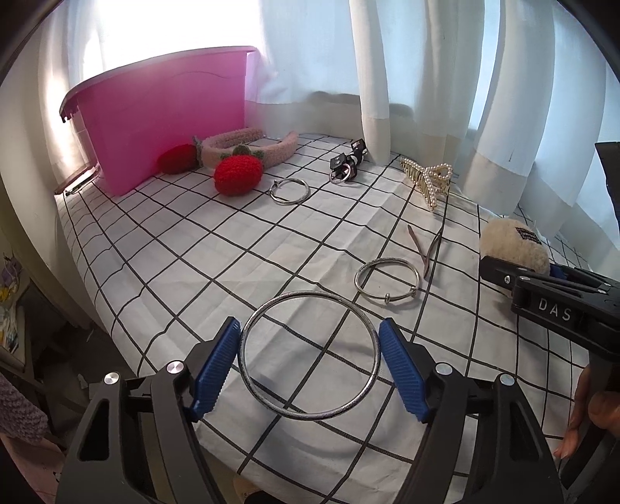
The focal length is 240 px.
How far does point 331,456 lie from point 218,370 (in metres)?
0.073

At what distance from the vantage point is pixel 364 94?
0.249m

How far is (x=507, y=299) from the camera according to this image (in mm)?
155

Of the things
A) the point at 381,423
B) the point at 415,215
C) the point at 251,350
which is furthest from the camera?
the point at 415,215

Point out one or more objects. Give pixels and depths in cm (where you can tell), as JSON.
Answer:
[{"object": "large silver bangle", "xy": [310, 355]}, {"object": "checked cloth", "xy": [194, 264], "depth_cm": 17.5}, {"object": "brown hair clip", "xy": [426, 263], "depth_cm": 17.8}, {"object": "fuzzy pink headband", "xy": [252, 145]}, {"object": "red knitted strawberry", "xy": [238, 175], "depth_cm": 22.2}, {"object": "thin hoop", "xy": [290, 191]}]

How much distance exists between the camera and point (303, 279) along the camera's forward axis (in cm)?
16.7

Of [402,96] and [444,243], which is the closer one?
[444,243]

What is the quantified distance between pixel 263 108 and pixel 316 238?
0.312 meters

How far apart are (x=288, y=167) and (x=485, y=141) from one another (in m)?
0.259

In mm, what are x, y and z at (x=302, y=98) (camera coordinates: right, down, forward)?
(-15, -293, 363)

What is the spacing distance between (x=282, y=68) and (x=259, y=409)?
43.9 cm

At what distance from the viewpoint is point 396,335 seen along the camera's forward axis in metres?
0.094

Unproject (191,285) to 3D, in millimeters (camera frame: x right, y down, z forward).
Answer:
(-88, 20, 159)

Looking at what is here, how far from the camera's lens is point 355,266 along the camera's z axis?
0.177 m

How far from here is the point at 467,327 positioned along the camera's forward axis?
0.140m

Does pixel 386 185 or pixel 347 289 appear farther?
pixel 386 185

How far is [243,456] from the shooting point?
8.7 cm

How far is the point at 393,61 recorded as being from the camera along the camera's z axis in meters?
0.258
